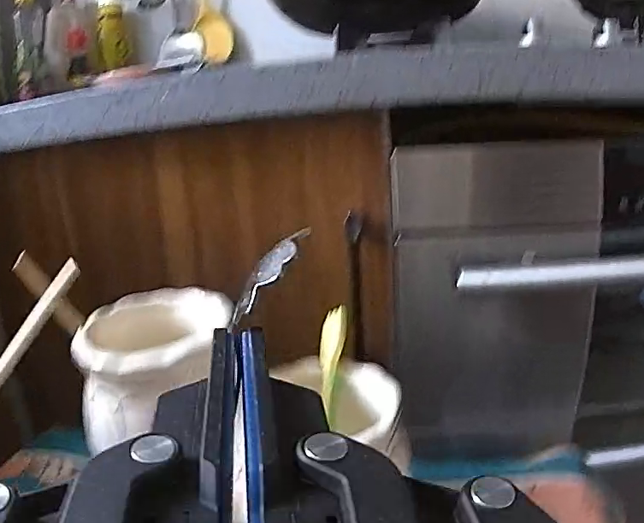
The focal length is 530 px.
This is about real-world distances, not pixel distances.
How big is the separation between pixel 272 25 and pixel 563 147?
0.71 m

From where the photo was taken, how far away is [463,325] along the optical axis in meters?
0.49

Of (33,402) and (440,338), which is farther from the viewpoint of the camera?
(33,402)

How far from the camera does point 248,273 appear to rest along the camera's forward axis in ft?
1.65

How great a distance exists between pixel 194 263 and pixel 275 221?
94 millimetres

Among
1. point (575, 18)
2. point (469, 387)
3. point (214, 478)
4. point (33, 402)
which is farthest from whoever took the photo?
point (575, 18)

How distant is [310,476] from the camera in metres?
0.08

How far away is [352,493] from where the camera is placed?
0.07 metres

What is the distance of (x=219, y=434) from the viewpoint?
85mm

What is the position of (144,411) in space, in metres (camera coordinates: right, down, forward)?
(-0.081, 0.072, 0.231)

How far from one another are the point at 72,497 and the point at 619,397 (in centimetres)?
58.3

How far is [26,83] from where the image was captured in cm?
76.3

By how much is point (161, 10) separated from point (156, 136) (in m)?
0.63

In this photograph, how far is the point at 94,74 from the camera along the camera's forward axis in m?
0.90

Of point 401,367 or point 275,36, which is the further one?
point 275,36

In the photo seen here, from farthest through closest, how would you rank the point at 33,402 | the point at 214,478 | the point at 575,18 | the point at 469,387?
the point at 575,18 > the point at 33,402 > the point at 469,387 > the point at 214,478

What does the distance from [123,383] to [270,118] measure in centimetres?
29.5

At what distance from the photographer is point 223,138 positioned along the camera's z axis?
1.521 feet

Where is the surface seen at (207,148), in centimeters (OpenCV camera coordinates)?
(-10.5, -10.4, 46.9)

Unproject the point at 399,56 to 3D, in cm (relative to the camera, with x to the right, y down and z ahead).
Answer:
(6.7, -16.2, 39.9)

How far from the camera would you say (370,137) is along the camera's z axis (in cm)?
45.2

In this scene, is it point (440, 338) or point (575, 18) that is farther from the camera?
point (575, 18)

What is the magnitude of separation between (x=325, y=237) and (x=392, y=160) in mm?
93
